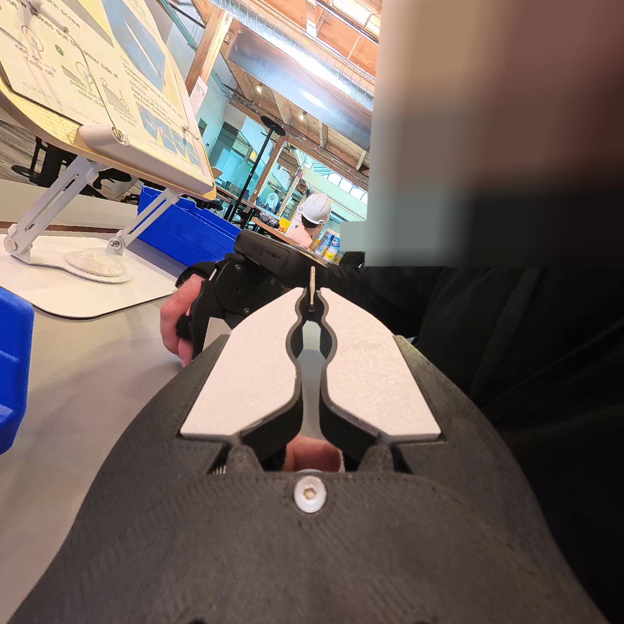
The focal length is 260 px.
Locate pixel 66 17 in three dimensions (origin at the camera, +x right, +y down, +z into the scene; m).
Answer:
(-0.210, -0.252, 0.224)

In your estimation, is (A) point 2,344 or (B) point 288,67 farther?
(B) point 288,67

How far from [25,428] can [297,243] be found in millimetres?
1776

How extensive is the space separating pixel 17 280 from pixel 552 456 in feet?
1.64

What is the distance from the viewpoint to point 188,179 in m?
0.35

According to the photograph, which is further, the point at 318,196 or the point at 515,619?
the point at 318,196

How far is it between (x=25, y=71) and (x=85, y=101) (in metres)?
0.05

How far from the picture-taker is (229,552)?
0.138 feet

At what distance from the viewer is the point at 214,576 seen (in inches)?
1.56

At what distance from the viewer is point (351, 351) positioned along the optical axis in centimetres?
8.7

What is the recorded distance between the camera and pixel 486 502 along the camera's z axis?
52 millimetres

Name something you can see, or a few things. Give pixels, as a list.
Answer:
- screw [312, 283]

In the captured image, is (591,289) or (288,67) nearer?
(591,289)

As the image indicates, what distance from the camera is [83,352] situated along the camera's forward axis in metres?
0.24

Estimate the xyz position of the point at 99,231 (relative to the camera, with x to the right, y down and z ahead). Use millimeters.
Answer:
(-387, -146, 477)

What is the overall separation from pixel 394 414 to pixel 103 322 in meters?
0.33

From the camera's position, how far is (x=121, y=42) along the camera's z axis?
29.2 cm

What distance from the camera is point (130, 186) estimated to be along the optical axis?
2725mm
